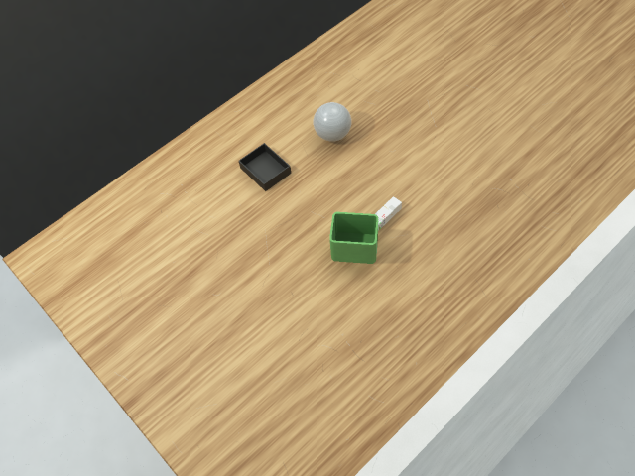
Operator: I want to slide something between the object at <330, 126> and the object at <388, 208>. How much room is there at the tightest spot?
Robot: 147 millimetres.
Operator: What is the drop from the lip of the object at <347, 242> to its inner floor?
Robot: 53 millimetres.
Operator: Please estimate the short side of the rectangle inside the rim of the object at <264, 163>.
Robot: 54 millimetres.
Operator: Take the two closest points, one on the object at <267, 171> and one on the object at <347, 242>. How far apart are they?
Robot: 142 millimetres.
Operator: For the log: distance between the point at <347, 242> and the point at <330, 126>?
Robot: 234 millimetres.
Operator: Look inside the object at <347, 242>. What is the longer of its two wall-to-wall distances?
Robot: 64 millimetres.
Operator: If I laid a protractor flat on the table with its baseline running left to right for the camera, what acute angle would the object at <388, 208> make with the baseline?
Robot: 46 deg.
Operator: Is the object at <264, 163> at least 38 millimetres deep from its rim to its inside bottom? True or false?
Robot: False.
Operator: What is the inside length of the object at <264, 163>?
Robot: 67 millimetres.
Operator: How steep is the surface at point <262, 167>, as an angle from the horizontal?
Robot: 0 deg.
